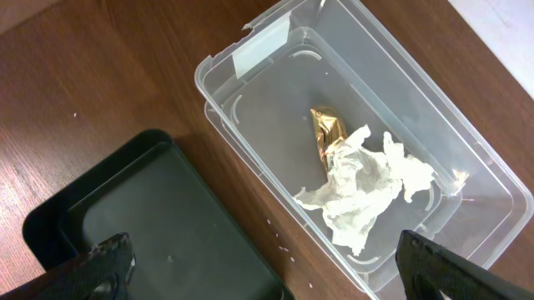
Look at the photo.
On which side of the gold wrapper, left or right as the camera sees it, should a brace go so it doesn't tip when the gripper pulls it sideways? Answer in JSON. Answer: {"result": "left"}
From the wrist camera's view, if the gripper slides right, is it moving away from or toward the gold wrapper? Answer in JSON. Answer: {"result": "toward"}
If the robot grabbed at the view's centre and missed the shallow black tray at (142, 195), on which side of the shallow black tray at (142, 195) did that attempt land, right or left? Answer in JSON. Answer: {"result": "right"}
